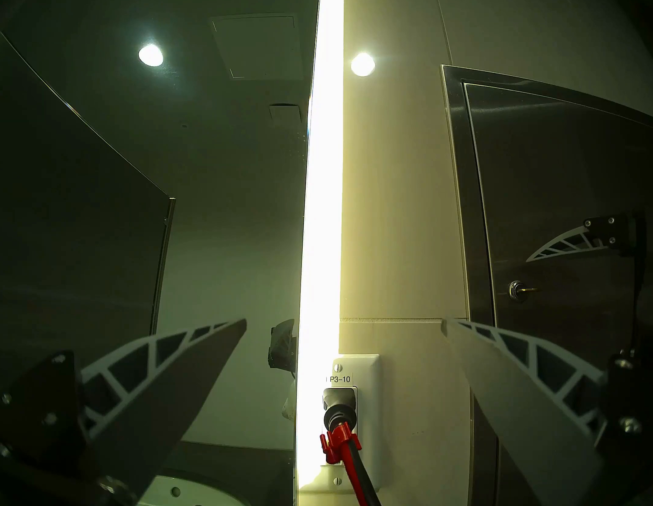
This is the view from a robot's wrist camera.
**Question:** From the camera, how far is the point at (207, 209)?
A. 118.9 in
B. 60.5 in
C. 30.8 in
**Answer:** B

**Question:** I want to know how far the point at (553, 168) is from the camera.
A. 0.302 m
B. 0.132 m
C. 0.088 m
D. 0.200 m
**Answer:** A

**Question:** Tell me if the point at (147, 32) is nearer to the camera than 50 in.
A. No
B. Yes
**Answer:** A

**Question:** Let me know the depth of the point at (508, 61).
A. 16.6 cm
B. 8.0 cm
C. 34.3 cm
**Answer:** C

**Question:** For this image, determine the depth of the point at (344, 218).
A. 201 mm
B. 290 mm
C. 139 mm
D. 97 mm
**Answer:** B

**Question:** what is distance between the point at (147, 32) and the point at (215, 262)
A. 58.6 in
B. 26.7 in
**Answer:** A

